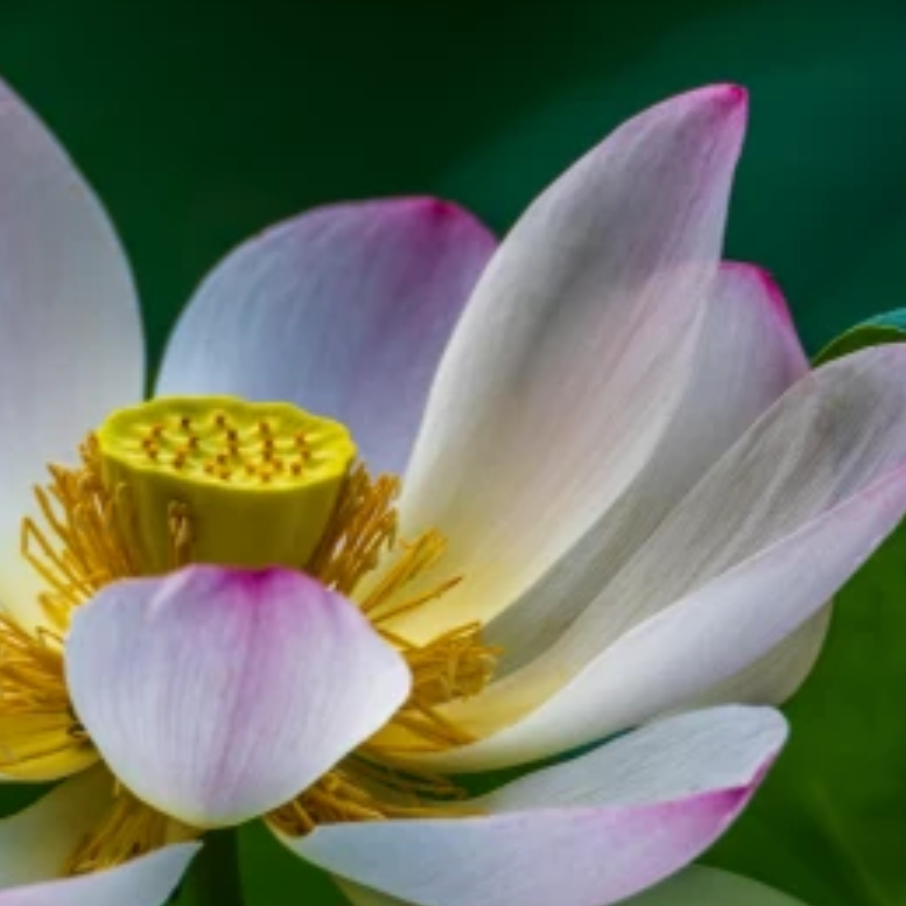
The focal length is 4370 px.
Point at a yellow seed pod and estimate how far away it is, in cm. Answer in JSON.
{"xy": [225, 480], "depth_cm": 53.4}
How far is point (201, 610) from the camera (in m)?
0.462
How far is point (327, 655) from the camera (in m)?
0.467
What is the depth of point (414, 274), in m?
0.597
